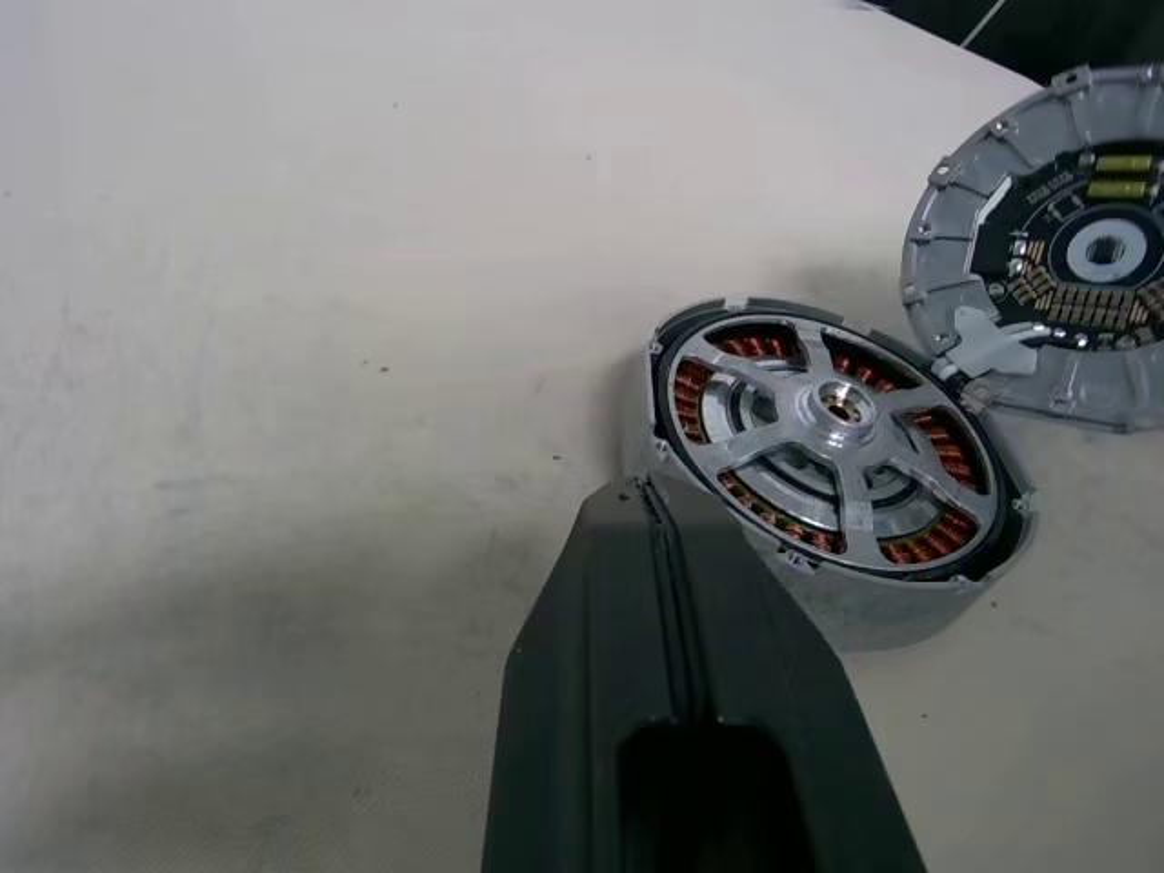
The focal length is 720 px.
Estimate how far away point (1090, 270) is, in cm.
17.6
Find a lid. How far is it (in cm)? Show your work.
Position in the image: (1032, 259)
Edges: (1033, 95), (1033, 411)
Apparent span = 411 - 95 = 316 px
Actual span: about 8.0 cm
Depth = focal length * actual span / apparent span = 720 * 8.0 / 316 = 18.2 cm
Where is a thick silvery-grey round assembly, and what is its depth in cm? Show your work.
Position in the image: (879, 499)
Edges: (664, 324), (983, 590)
Apparent span = sqrt((983 - 664)^2 + (590 - 324)^2) = 415 px
Actual span: about 9.3 cm
Depth = focal length * actual span / apparent span = 720 * 9.3 / 415 = 16.1 cm
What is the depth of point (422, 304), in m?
0.21
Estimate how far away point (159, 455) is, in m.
0.15
